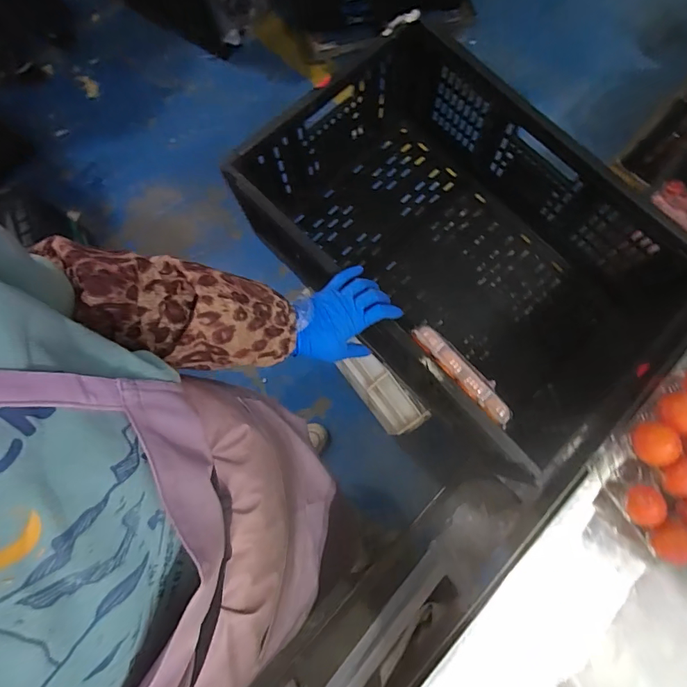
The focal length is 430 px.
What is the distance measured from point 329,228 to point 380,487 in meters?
0.80

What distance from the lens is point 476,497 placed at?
3.794ft

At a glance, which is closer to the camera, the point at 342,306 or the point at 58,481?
the point at 58,481

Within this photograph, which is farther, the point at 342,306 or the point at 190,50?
the point at 190,50

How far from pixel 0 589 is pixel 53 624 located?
0.090 feet

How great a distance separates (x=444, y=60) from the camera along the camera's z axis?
0.69 metres

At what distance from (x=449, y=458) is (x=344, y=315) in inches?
33.72

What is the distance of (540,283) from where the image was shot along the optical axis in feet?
2.49

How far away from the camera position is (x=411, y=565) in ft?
3.78

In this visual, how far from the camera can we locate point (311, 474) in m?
0.68

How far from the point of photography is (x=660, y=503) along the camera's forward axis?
410 mm

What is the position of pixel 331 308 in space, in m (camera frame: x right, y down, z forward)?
(-0.011, -0.043, 0.518)

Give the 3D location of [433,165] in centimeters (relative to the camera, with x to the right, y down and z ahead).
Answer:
(17.8, -34.7, 81.3)

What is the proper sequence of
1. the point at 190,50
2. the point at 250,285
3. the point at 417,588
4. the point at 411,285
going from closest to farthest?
1. the point at 250,285
2. the point at 411,285
3. the point at 417,588
4. the point at 190,50

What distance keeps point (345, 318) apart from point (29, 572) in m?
0.37

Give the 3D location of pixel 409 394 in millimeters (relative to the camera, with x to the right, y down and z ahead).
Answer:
(119, 88, 745)

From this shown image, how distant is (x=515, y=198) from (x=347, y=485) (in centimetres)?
91.2

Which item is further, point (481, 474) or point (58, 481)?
point (481, 474)

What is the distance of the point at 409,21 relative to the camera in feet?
2.03

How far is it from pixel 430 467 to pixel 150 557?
3.579 feet

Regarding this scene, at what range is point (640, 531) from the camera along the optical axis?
438mm

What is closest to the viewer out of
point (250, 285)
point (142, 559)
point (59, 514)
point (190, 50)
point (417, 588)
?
point (59, 514)

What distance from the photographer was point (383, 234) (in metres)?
0.79
